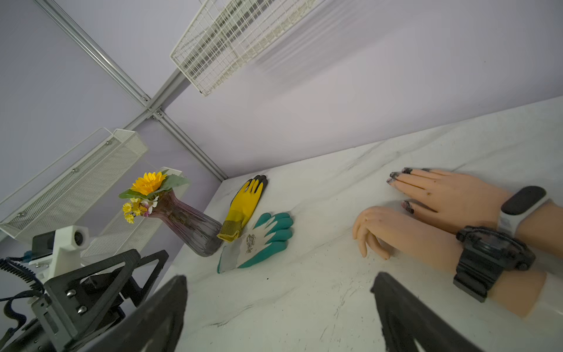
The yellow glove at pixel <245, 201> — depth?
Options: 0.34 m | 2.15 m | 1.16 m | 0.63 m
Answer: 0.63 m
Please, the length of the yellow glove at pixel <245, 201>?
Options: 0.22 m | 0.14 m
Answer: 0.22 m
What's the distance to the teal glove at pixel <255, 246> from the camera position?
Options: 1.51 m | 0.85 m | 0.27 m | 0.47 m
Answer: 0.47 m
